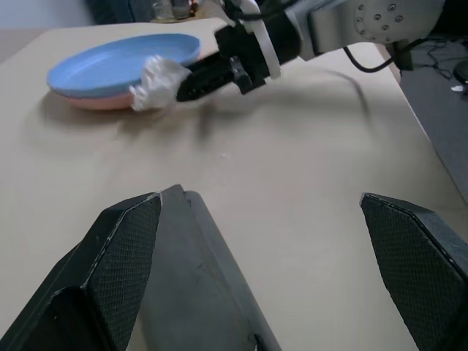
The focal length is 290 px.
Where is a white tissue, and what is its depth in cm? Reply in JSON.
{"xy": [163, 74], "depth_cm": 28.7}
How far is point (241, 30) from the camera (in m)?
0.275
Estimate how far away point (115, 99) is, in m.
0.307
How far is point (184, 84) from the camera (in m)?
0.296
